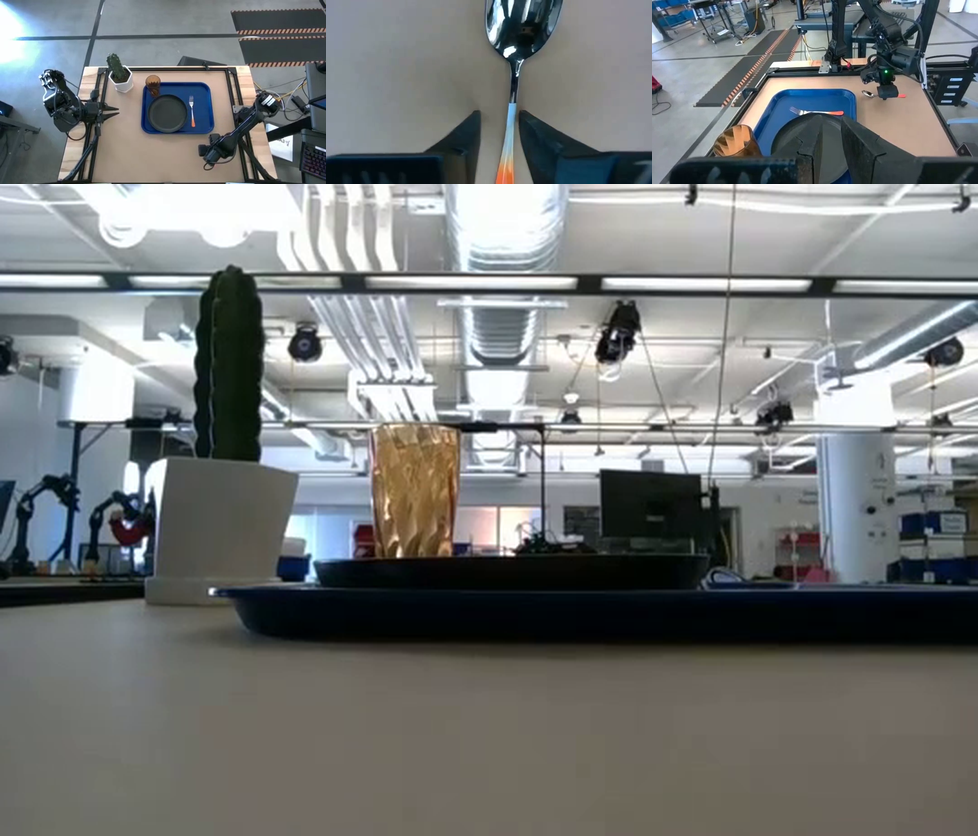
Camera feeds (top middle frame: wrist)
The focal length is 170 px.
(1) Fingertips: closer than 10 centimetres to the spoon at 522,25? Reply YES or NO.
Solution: YES
